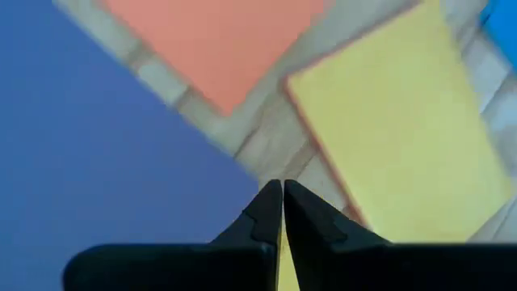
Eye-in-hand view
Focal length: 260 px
**left or right of the jaws: the purple sheet at (96, 153)**
left

**Along the approach vector, what's the offset from the TCP to the purple sheet at (96, 153), in cm? A rough figure will do. Don't use digits.**
twelve centimetres

